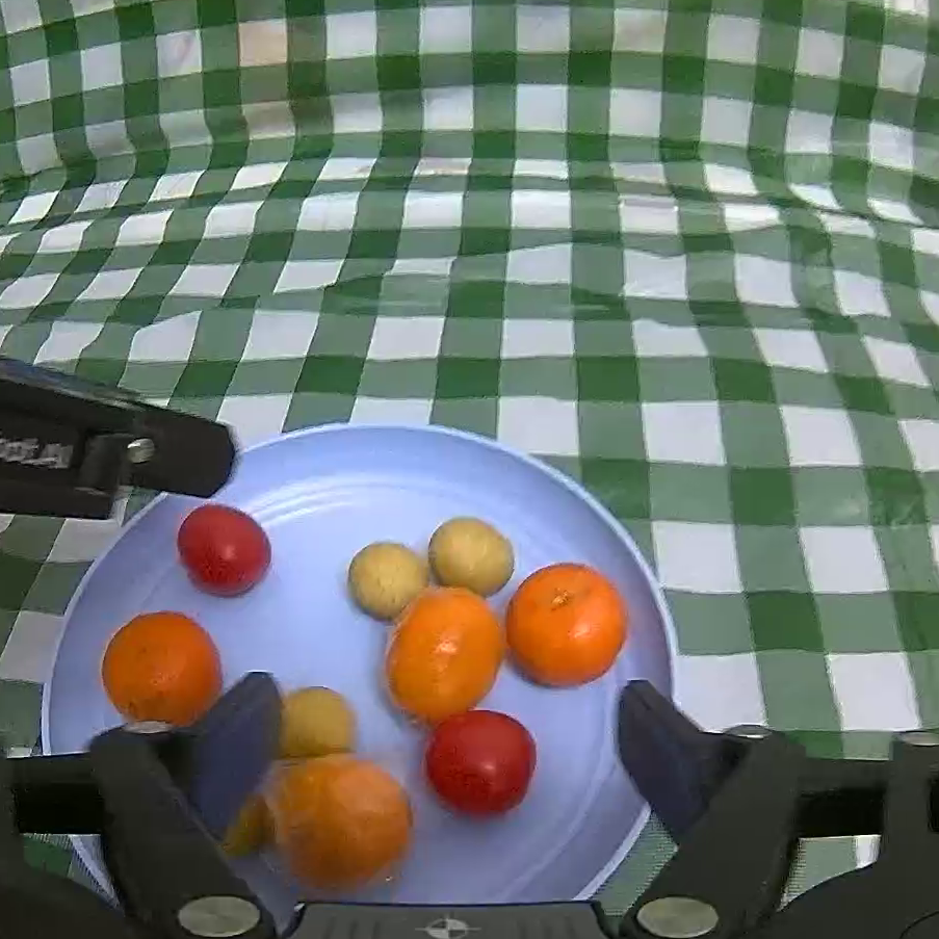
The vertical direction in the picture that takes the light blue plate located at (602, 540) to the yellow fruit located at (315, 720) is down.
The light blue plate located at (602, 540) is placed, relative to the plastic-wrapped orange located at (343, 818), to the right in this shot.
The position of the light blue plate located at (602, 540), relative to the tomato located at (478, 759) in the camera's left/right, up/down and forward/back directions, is 4.3 cm right, 5.8 cm up and 5.1 cm forward.
